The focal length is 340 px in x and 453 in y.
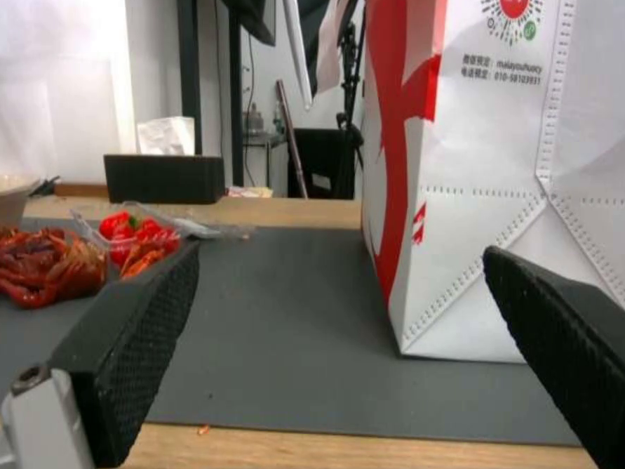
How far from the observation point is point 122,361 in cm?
7.7

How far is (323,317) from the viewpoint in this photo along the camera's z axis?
12.29 inches

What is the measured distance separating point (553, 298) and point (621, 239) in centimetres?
21.3

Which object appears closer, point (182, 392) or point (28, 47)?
point (182, 392)

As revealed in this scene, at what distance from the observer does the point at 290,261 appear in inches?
17.31

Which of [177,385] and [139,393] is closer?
[139,393]

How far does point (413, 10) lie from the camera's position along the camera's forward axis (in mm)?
243

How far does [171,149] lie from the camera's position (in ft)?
2.523

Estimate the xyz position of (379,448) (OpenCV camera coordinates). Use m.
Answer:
(0.037, 0.090, 0.187)

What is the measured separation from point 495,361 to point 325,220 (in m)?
0.436

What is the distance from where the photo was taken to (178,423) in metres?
0.202

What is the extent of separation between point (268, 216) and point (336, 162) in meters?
1.990

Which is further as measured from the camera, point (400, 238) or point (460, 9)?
point (400, 238)

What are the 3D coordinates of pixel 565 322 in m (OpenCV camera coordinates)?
(0.064, 0.017, 0.085)

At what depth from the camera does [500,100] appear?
0.228 meters

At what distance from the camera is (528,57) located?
225mm

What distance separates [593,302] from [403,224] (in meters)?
0.171

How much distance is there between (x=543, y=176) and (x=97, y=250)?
41.3 cm

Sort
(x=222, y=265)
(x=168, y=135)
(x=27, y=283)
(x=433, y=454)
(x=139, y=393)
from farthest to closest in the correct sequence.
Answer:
(x=168, y=135)
(x=222, y=265)
(x=27, y=283)
(x=433, y=454)
(x=139, y=393)

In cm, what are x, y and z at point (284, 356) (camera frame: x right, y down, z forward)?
(-2.2, 7.0, 26.1)

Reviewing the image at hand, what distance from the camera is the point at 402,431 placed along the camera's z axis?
19.7cm

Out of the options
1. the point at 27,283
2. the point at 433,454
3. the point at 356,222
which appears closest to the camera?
the point at 433,454

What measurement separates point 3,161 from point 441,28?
1084 millimetres
